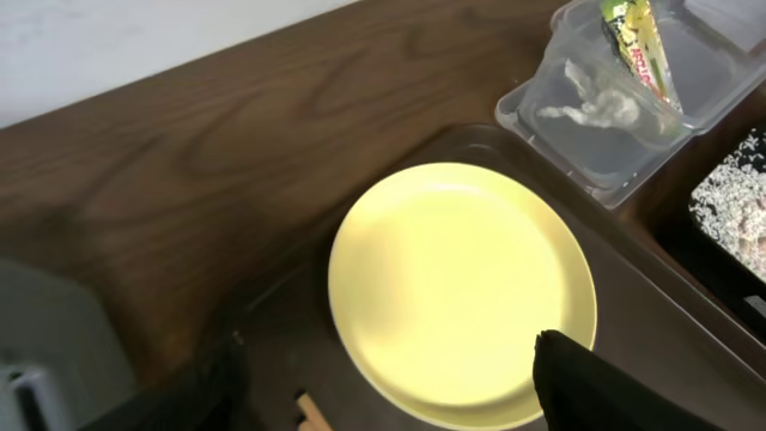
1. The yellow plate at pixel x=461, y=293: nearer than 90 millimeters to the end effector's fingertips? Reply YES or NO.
NO
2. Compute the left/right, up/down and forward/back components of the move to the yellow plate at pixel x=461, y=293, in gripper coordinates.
right by 54 millimeters, down by 100 millimeters and forward by 154 millimeters
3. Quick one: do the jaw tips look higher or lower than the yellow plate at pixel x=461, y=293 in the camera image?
lower
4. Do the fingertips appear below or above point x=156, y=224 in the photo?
below
